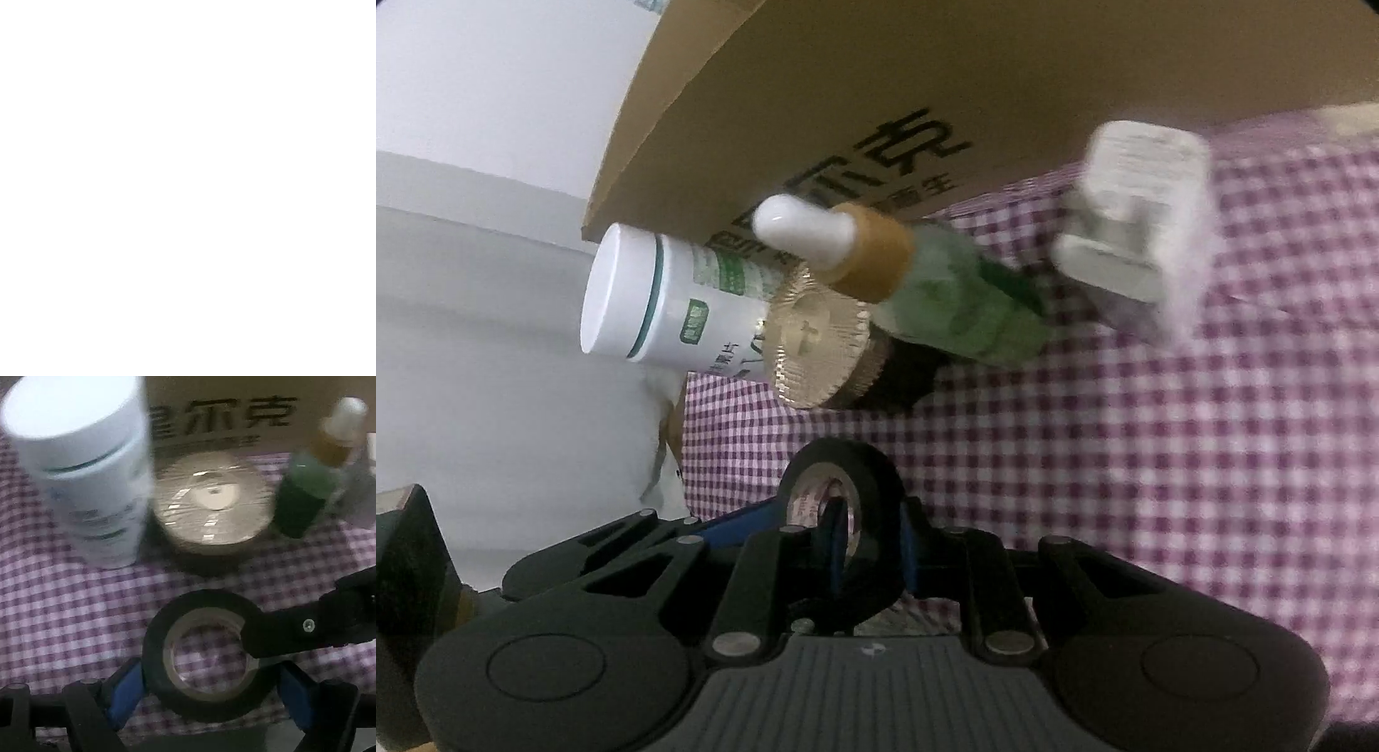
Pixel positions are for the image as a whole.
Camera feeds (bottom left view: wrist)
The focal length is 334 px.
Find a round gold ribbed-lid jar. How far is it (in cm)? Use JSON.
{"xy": [213, 504], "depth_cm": 14.7}
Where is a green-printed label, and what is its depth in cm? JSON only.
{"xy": [103, 510], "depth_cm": 12.3}
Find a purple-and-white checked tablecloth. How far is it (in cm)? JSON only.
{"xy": [33, 606], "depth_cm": 16.5}
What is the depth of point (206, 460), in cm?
15.3
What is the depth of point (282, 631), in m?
0.11
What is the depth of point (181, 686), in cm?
13.5
